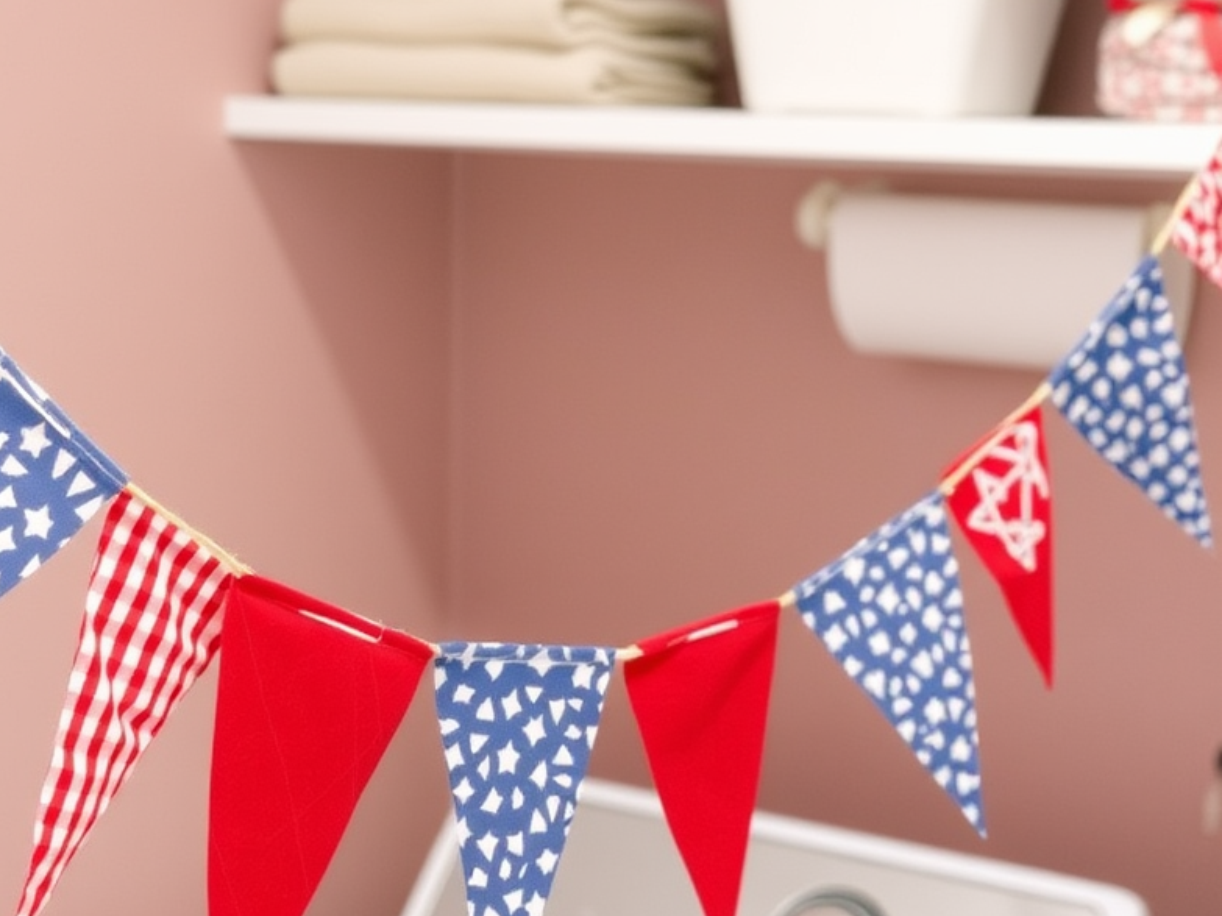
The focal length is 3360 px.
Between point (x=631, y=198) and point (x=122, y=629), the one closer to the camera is point (x=122, y=629).
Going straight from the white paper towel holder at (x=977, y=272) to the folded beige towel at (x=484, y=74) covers 42 centimetres.
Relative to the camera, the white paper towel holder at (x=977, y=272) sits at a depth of 266 centimetres.
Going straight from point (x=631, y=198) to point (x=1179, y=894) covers 77 centimetres.
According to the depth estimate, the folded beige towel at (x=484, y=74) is 270 centimetres from the camera.
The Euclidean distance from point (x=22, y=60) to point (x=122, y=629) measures 74 centimetres.
